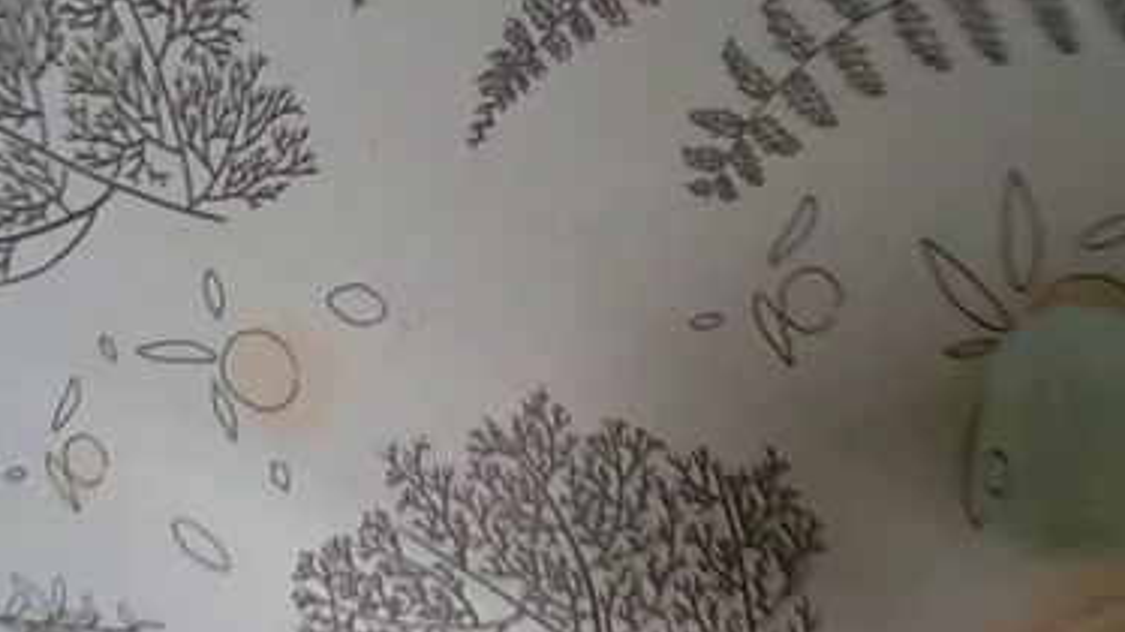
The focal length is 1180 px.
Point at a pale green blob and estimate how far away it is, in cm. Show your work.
Position in the image: (1087, 413)
Opposite edges: (1057, 548), (1109, 310)
Span in the image = √((1109 − 1057)² + (548 − 310)²) = 244 px
Physical span ≈ 2.3 cm
Depth = focal length × physical span / span in the image = 1180 × 2.3 / 244 = 11.1 cm
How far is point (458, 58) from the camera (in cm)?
11.3
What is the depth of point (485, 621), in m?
0.126
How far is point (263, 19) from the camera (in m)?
0.117
